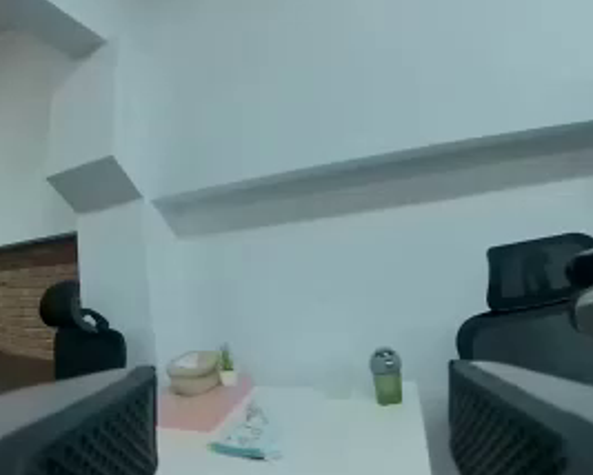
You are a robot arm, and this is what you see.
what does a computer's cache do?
it keeps frequently used data close at hand so the computer can get to it faster.
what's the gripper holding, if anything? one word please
nothing
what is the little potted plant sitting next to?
the small plant is next to a beige, rounded container.
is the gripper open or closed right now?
it's open
Which of the spot seen at [249, 438] and point [165, 52] is at the front, depth-wise?
The spot seen at [249, 438]
